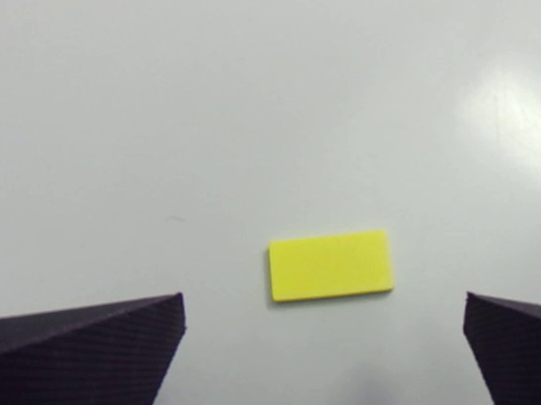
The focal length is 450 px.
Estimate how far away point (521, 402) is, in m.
0.077
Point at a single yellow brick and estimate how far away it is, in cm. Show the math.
Pixel: (331, 264)
Endpoints: (269, 272), (390, 260)
Size in the image = √((390 − 269)² + (272 − 260)²) = 122 px
Actual size ≈ 4.2 cm
Depth = focal length × actual size / size in the image = 450 × 4.2 / 122 = 15.5 cm
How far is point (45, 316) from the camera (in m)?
0.066
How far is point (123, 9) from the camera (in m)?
0.204
